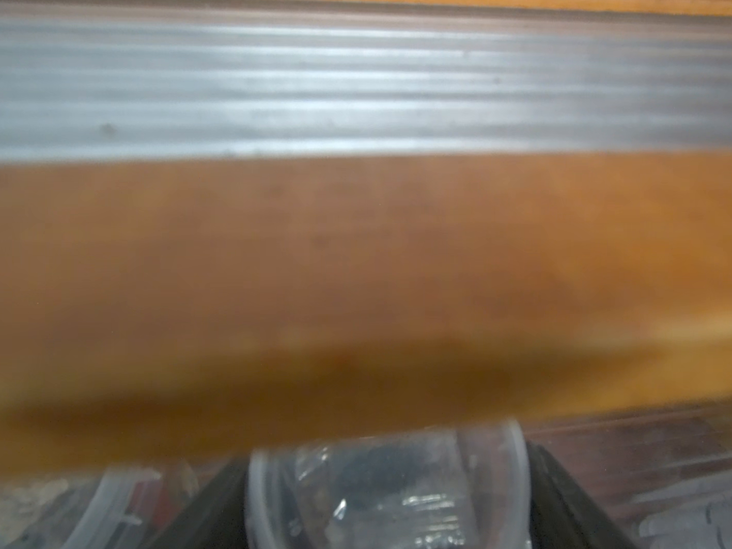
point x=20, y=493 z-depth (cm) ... 8.2
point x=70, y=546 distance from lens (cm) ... 7.6
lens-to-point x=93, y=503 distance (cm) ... 8.1
